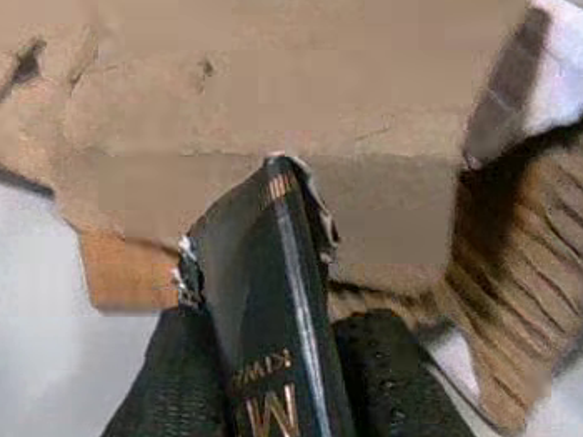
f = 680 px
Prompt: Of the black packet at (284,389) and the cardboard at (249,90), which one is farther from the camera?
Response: the cardboard

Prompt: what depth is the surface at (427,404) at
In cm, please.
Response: 7.2 centimeters

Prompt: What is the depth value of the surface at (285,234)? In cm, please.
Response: 8.0 centimeters

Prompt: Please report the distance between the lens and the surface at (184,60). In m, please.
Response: 0.125 meters

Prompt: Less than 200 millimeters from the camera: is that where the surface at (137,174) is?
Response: yes

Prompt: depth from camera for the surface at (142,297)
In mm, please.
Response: 119 millimeters

